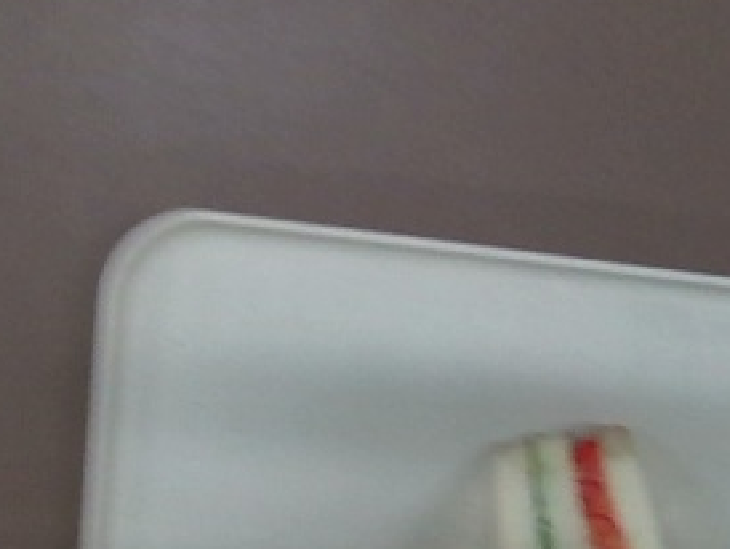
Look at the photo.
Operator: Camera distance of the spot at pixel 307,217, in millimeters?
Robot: 363 mm
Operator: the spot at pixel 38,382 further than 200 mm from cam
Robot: Yes
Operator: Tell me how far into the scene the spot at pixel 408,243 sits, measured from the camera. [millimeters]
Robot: 361 mm
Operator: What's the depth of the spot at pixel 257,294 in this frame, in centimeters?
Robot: 36.5 cm
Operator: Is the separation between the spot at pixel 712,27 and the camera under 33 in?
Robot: Yes
